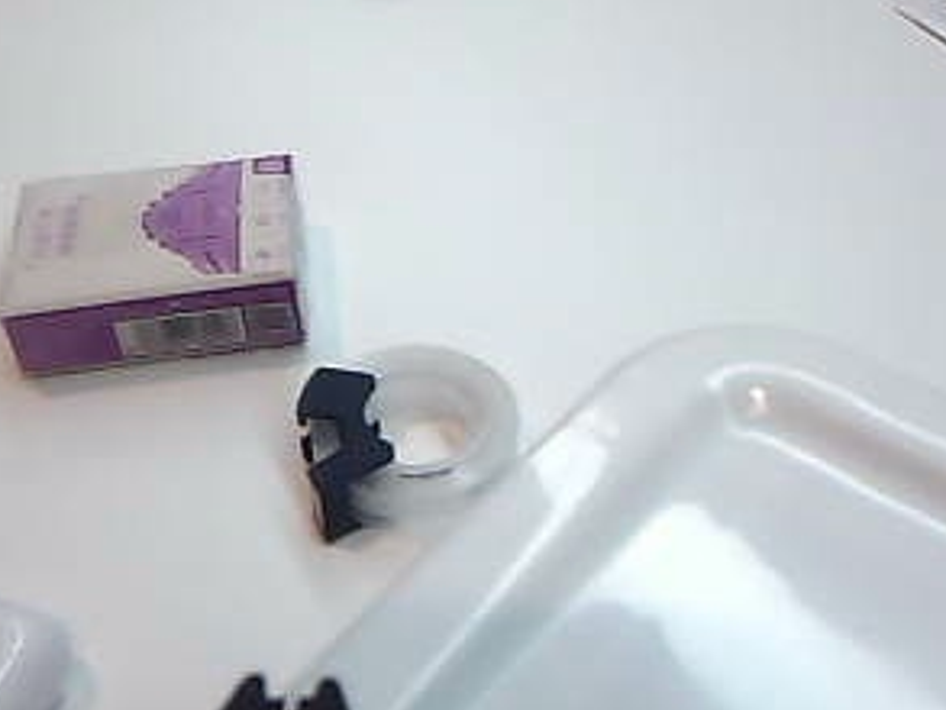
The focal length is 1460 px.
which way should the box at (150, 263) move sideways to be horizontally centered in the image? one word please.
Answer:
Right.
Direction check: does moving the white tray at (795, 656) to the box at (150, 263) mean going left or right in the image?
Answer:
Left.
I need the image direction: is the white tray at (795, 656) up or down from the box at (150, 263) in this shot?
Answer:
Down.
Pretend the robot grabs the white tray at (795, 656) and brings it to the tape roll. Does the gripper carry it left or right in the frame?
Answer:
Left.
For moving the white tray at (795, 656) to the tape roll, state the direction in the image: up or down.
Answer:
Up.
